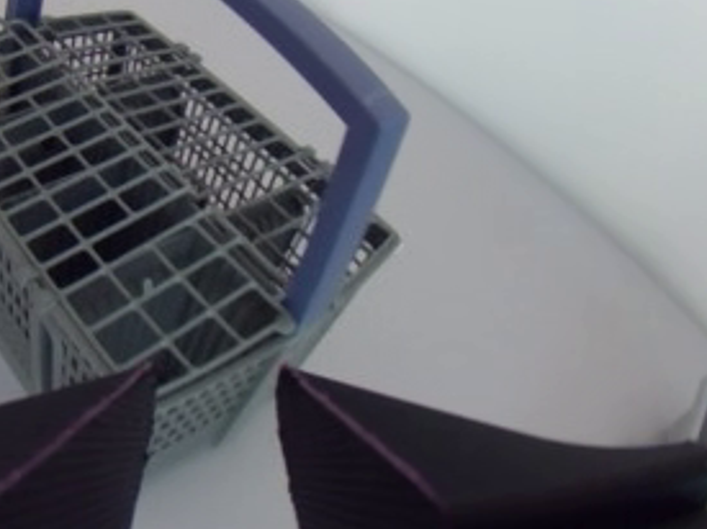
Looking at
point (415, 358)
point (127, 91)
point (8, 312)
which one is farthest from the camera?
point (415, 358)

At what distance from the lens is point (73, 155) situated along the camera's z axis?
0.714 ft

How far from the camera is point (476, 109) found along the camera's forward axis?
0.663 meters

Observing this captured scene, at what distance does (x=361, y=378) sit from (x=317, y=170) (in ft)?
0.474

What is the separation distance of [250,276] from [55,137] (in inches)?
4.22

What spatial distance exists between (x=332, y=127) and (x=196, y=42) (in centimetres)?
16.7

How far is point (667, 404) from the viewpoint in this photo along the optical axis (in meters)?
0.479

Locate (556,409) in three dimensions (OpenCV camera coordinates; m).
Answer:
(0.156, 0.108, 0.415)

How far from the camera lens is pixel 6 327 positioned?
0.240m

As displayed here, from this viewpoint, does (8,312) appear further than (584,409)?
No

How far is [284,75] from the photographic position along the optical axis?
1.837 ft

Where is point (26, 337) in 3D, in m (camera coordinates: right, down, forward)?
(-0.138, 0.034, 0.222)

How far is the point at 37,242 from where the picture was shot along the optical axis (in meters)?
0.187

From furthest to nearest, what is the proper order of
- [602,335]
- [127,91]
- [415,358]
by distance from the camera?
[602,335] > [415,358] > [127,91]

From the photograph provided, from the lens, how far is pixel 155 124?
0.859ft

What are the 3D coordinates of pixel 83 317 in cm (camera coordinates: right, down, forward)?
(-9.0, 1.9, 18.2)

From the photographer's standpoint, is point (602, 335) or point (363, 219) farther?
point (602, 335)

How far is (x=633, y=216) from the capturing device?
2.011 feet

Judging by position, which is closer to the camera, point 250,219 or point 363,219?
point 363,219

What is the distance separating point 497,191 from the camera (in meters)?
0.576

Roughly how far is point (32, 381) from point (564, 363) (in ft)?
1.265

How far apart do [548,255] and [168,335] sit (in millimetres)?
433

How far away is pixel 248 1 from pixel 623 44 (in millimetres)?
511
